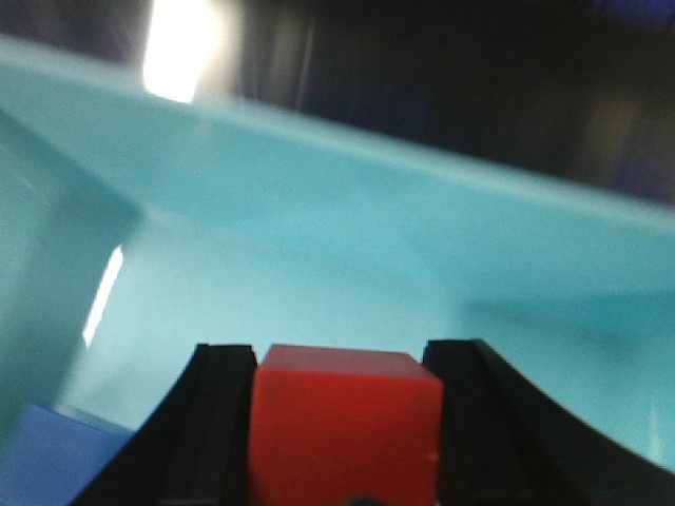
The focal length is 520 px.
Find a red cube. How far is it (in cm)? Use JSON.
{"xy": [345, 421], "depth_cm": 8.8}
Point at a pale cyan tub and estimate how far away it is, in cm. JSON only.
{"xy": [268, 226], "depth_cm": 23.1}
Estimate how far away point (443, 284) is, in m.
0.238
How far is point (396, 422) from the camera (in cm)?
8.9
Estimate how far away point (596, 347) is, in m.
0.234
